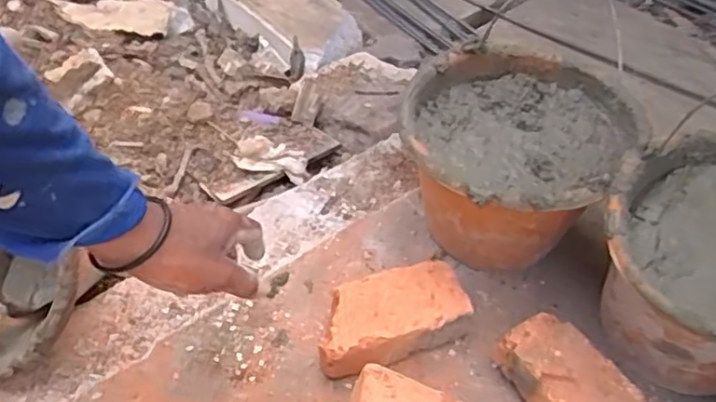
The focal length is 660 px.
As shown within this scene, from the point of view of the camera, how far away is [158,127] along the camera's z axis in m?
0.96

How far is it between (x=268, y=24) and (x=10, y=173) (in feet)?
2.84

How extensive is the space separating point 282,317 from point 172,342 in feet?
0.38

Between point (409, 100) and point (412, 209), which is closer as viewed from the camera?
point (409, 100)

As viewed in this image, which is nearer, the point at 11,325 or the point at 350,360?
the point at 350,360

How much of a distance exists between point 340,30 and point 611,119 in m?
0.64

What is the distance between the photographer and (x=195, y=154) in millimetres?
918

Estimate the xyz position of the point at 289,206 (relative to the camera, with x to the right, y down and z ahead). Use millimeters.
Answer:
(-86, 6, 823)

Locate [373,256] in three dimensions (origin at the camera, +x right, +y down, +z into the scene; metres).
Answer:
(0.018, 0.064, 0.761)

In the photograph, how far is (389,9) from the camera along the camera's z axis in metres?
1.44

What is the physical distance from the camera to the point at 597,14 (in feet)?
4.75

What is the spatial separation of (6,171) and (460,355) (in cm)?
47.5

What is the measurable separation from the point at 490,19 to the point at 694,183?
2.869ft

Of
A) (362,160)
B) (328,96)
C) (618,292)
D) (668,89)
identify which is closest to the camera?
(618,292)

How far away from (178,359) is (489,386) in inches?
12.28

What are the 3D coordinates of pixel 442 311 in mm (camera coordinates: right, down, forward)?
(84, 110, 653)

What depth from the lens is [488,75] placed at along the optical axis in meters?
0.76

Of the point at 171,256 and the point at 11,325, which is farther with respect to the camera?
the point at 11,325

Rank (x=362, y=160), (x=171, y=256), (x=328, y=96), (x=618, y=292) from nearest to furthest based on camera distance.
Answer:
(x=171, y=256), (x=618, y=292), (x=362, y=160), (x=328, y=96)

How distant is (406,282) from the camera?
676mm

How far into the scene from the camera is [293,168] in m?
0.91

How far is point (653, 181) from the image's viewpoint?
0.66 meters

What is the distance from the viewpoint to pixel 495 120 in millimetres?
713
